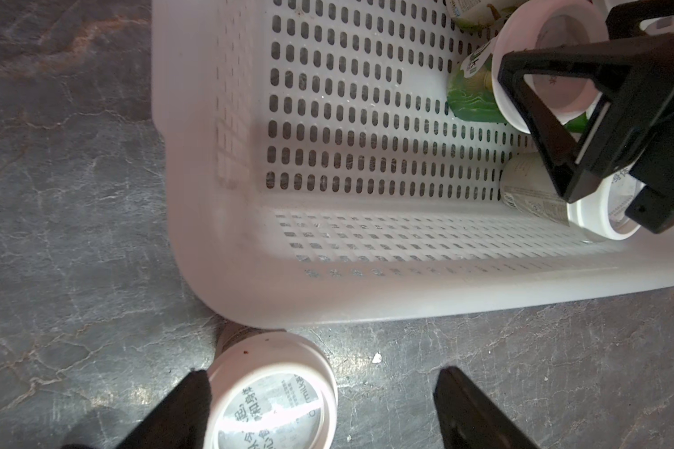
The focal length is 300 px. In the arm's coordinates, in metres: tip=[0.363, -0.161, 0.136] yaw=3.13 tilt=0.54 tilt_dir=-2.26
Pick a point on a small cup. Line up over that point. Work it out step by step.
Small cup: pixel (270, 411)
Going straight down, the gripper lands at: (260, 280)
Error right in the image ≈ -0.005 m, ignoring height (the point only appears right of the landing spot because of the viewpoint)
Error up in the image ≈ -0.046 m
Image right, in the arm's axes = (cos(yaw), sin(yaw)) = (cos(3.13), sin(3.13)) = (-1.000, 0.012)
Image up, in the arm's axes = (-sin(yaw), cos(yaw)) = (-0.012, -1.000)
Move = error right × image right + error up × image up = -0.005 × (-1.000, 0.012) + (-0.046) × (-0.012, -1.000) = (0.006, 0.046) m
New position = tip + move = (0.363, -0.161) + (0.006, 0.046) = (0.369, -0.115) m
Distance to move = √(0.006² + 0.046²) = 0.046 m
Lined up before the move (within 0.02 m)? 0.046 ≥ 0.02, so no
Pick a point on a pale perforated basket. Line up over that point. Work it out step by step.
Pale perforated basket: pixel (195, 132)
Going straight down, the gripper lands at: (260, 280)
Error right in the image ≈ -0.036 m
Error up in the image ≈ 0.074 m
Image right, in the arm's axes = (cos(yaw), sin(yaw)) = (cos(3.13), sin(3.13)) = (-1.000, 0.012)
Image up, in the arm's axes = (-sin(yaw), cos(yaw)) = (-0.012, -1.000)
Move = error right × image right + error up × image up = -0.036 × (-1.000, 0.012) + 0.074 × (-0.012, -1.000) = (0.035, -0.074) m
New position = tip + move = (0.363, -0.161) + (0.035, -0.074) = (0.398, -0.235) m
Distance to move = √(0.035² + (-0.074)²) = 0.082 m
Lined up before the move (within 0.02 m)? 0.082 ≥ 0.02, so no
